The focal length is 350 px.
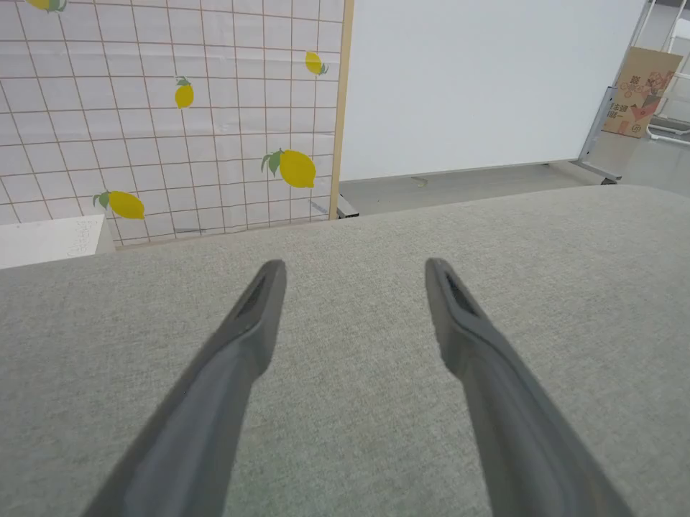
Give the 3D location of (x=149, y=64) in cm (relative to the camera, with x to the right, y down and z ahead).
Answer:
(-31.2, -31.0, 54.3)

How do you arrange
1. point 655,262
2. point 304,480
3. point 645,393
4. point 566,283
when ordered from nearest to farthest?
1. point 304,480
2. point 645,393
3. point 566,283
4. point 655,262

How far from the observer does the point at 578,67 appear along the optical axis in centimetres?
114.8

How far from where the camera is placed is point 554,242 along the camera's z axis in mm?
276

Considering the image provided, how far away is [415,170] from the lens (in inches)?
43.79

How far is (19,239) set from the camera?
561 millimetres

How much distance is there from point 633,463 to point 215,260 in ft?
0.747

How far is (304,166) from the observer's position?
754 mm

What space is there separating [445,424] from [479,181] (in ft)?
4.244

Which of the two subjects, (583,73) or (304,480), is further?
(583,73)

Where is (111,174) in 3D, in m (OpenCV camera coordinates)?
(-0.414, -0.150, 0.612)

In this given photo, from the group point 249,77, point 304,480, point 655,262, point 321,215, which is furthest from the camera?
point 321,215

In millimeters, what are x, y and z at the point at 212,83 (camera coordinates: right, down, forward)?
(-229, -302, 594)

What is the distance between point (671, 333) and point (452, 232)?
0.144 m

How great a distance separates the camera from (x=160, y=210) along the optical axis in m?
0.684

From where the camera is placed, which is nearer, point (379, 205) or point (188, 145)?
point (188, 145)

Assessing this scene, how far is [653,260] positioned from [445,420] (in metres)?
0.244

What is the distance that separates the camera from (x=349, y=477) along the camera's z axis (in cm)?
12.2

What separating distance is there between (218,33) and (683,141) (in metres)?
2.892

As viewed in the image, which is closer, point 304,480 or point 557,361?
point 304,480

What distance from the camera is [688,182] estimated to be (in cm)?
155.5

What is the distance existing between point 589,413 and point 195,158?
2.244 feet

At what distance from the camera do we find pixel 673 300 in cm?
22.6
